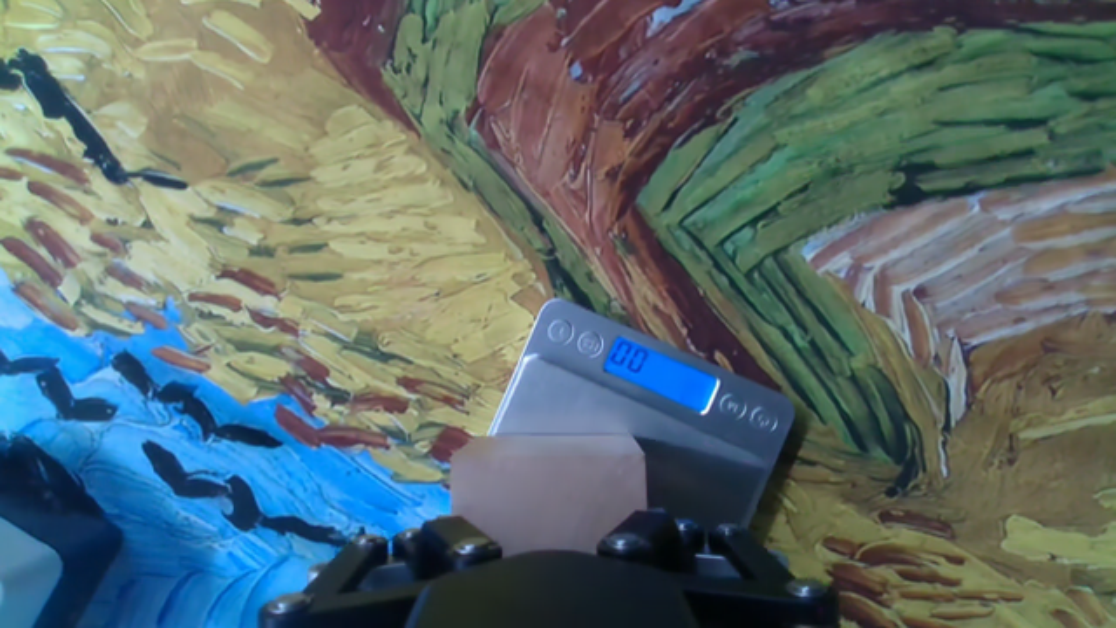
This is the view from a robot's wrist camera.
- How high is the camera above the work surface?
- 31.2 cm
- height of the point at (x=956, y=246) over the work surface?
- 0.0 cm
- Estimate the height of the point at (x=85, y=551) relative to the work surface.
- 1.8 cm
